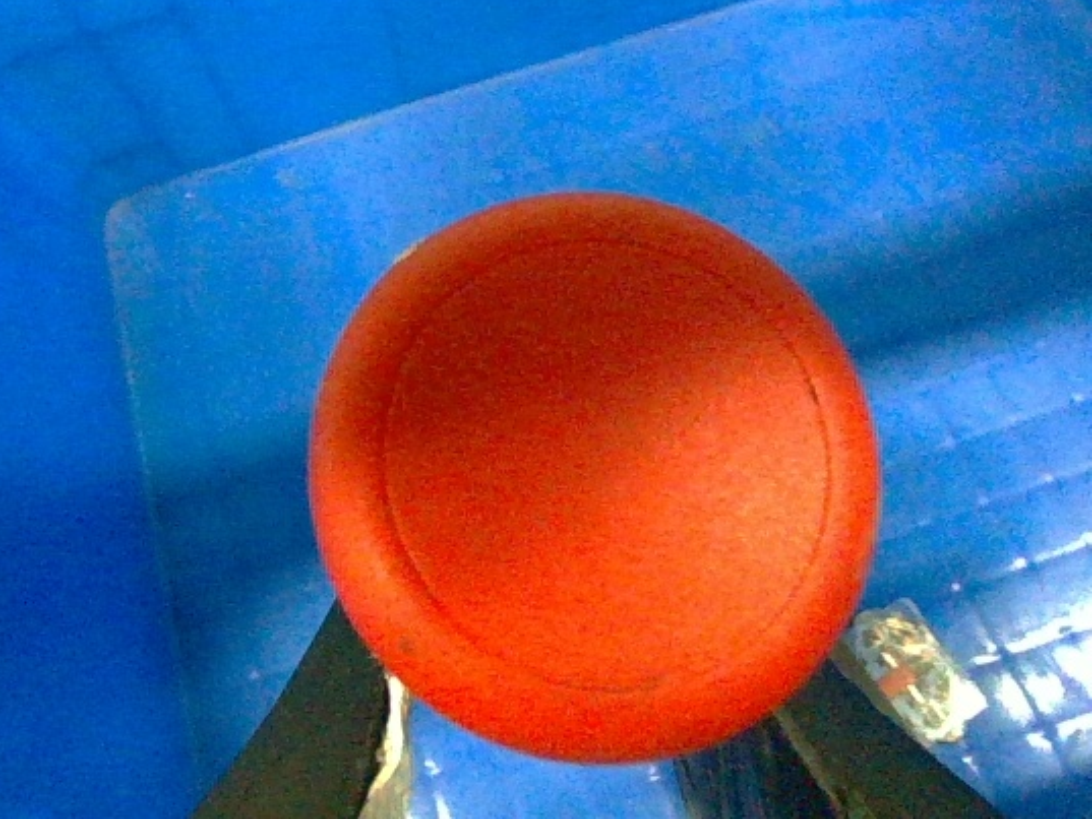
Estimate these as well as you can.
Would a 3.2 in slot accommodate the round red plastic push-button seen at <596, 474> widthwise? Write 1 for yes and 0 for no. 1
